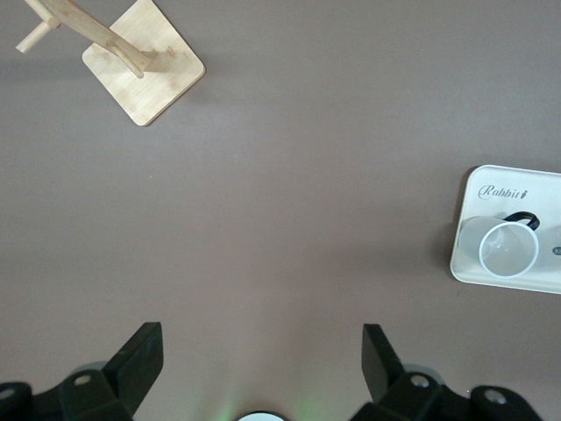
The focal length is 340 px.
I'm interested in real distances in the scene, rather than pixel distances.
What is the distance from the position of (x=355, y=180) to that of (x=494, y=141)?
0.845 ft

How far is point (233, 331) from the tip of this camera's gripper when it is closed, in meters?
0.545

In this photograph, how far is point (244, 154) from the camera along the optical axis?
0.621 m

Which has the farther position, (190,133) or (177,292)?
(177,292)

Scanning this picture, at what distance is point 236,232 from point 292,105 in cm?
25.5

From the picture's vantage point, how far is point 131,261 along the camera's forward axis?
658 millimetres

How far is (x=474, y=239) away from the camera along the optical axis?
0.571m

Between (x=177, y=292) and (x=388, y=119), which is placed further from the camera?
(x=177, y=292)

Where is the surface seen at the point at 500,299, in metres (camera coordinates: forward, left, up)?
(0.650, -0.420, -0.165)

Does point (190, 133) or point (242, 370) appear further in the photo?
point (242, 370)

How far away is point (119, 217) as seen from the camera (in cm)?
64.5

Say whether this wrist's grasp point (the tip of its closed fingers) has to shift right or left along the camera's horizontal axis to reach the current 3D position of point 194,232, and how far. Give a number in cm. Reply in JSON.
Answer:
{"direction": "left", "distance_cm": 15.9}

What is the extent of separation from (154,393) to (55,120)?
1.875 ft

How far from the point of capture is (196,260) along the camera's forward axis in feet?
2.145

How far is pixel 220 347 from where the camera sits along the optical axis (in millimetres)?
680

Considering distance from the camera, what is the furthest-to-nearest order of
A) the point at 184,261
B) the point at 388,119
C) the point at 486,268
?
the point at 184,261
the point at 388,119
the point at 486,268

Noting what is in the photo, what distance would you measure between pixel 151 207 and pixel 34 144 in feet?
0.803

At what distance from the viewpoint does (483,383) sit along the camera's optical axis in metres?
0.677

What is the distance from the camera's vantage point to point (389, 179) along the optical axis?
0.621m

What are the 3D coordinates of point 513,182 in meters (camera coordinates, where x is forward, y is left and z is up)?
(0.613, -0.419, 0.057)

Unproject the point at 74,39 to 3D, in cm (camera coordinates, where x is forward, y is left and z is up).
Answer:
(59.8, 37.2, 31.1)

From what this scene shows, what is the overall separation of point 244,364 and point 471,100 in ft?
2.152

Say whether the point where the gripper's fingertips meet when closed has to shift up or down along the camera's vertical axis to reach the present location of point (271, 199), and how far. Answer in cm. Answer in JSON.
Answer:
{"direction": "up", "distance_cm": 8.9}

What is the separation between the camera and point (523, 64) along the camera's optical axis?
58.3 cm

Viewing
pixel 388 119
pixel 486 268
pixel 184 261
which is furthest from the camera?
pixel 184 261

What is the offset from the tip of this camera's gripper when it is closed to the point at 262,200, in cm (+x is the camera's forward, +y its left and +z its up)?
(46.9, 2.8, 8.8)

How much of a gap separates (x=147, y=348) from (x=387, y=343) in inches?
3.73
